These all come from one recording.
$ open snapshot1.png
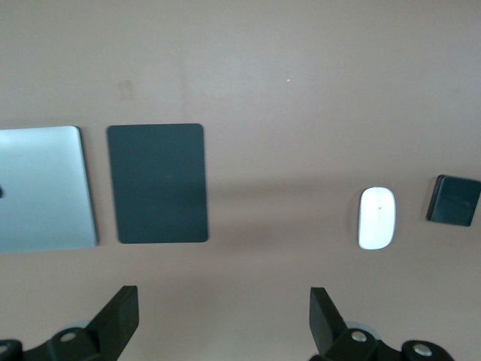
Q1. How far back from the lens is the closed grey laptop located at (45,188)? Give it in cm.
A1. 49.1

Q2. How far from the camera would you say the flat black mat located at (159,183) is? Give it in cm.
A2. 50.1

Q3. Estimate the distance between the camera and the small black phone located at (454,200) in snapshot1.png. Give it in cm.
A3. 50.4

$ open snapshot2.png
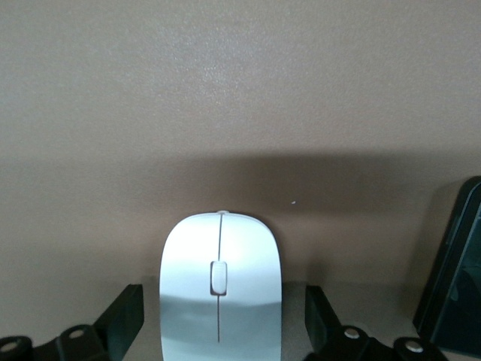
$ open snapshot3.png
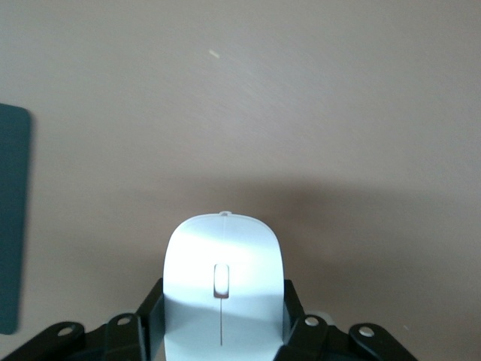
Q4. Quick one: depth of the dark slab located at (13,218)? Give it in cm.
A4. 25.3

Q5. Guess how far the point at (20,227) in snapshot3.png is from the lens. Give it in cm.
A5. 25.4

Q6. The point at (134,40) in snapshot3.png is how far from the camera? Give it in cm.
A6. 22.0

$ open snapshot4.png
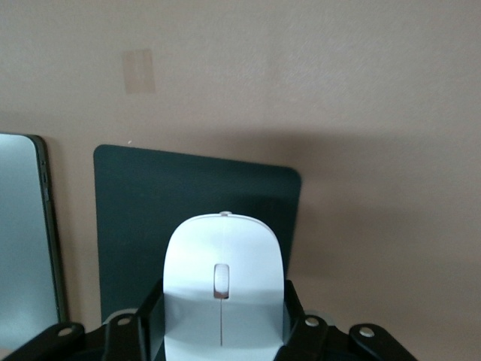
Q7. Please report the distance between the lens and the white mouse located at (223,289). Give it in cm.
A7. 13.5

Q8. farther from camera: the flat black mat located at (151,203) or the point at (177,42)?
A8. flat black mat located at (151,203)

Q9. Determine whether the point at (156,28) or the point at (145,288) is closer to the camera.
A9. point at (156,28)

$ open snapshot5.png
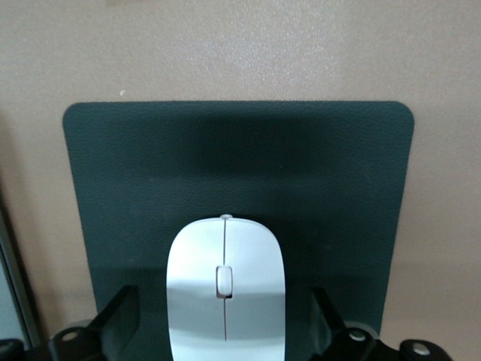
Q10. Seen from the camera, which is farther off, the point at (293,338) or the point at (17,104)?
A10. point at (293,338)

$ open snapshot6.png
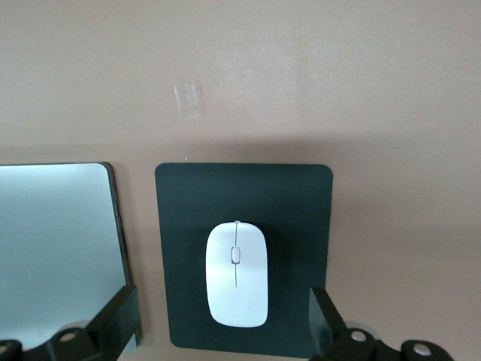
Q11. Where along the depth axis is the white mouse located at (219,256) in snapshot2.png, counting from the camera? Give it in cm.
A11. 13.5

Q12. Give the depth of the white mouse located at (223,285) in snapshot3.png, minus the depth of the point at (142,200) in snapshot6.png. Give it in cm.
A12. -14.8

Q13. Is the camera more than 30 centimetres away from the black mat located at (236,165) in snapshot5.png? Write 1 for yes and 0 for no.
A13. 0

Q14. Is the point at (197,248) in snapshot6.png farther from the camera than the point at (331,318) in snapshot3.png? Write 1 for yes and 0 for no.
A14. 1

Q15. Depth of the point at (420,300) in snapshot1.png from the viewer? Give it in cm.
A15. 55.2

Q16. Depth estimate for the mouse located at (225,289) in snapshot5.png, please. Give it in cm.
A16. 13.7

